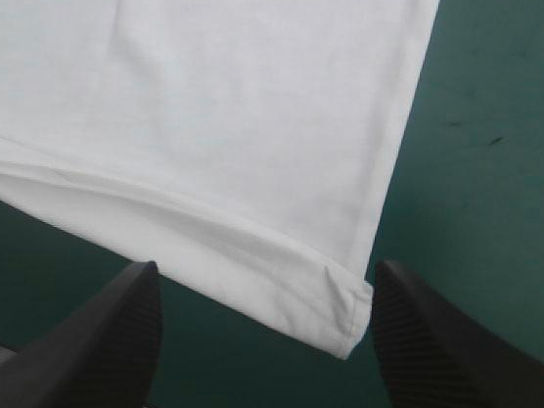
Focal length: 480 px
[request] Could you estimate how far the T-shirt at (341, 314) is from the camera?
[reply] 24.0 cm.
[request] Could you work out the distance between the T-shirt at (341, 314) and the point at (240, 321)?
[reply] 5.2 cm.
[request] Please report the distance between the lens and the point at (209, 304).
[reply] 25.5 cm.
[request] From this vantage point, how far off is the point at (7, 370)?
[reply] 7.5 cm.
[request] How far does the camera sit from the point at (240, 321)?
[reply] 25.3 cm.
